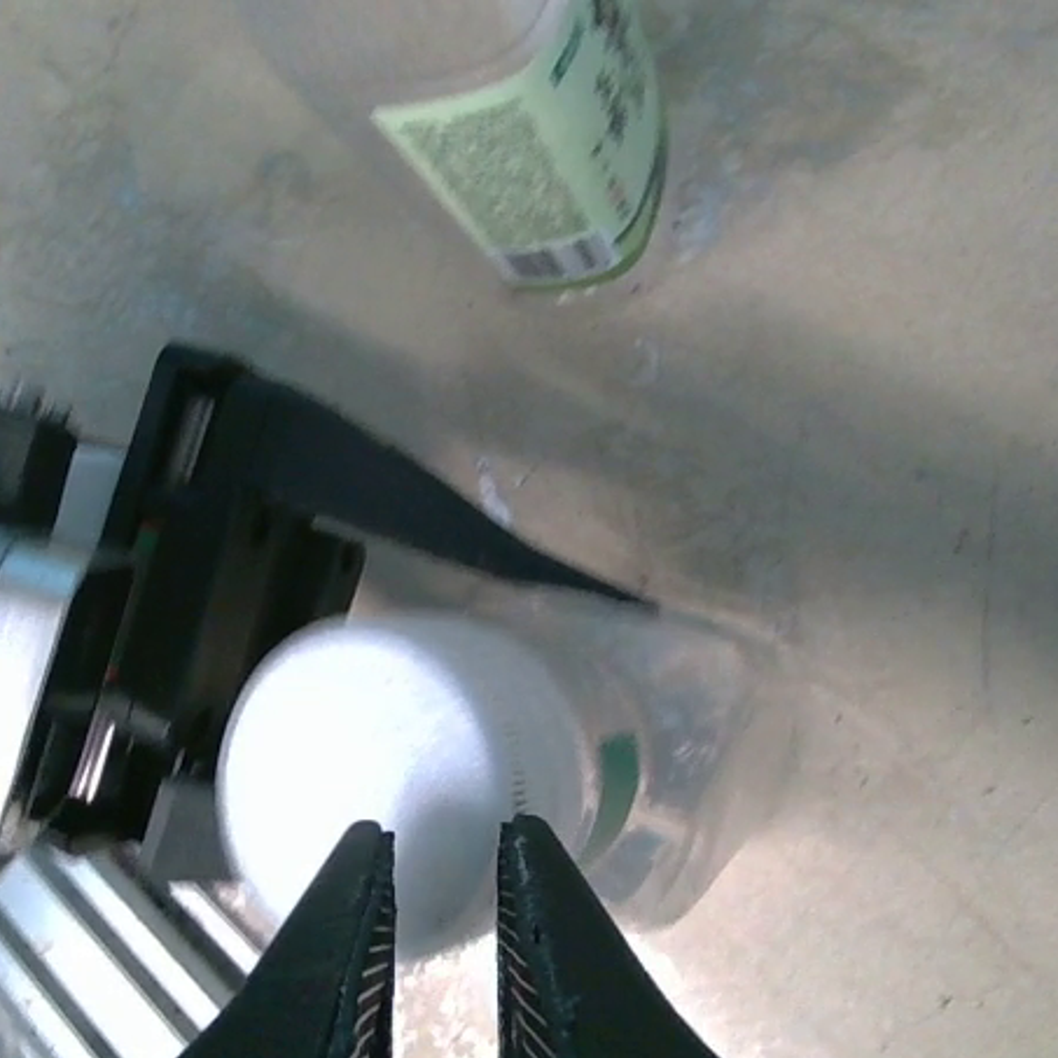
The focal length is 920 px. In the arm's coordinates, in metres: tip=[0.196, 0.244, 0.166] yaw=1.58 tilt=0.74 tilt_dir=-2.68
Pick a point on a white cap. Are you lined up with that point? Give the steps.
White cap: pixel (386, 748)
Where the gripper would land if lowered straight down: (447, 866)
Gap right in the picture ~ -0.007 m
Gap up in the picture ~ 0.012 m
Picture right, in the arm's axes = (cos(yaw), sin(yaw)) = (cos(1.58), sin(1.58)) = (-0.009, 1.000)
Picture up, in the arm's axes = (-sin(yaw), cos(yaw)) = (-1.000, -0.009)
Move = gap right * picture right + gap up * picture up = -0.007 * (-0.009, 1.000) + 0.012 * (-1.000, -0.009) = (-0.012, -0.007) m
Goal = tip + move = (0.196, 0.244) + (-0.012, -0.007) = (0.184, 0.237) m
Length of the move = sqrt((-0.012)**2 + (-0.007)**2) = 0.014 m
Lined up (within 0.02 m)? 0.014 < 0.02, so yes
